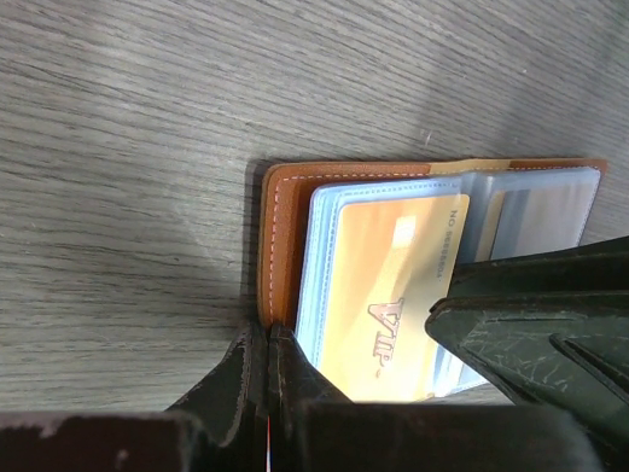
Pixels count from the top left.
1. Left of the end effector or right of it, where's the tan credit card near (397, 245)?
right
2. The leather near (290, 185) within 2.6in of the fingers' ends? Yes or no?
yes
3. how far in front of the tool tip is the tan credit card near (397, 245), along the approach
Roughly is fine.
1in
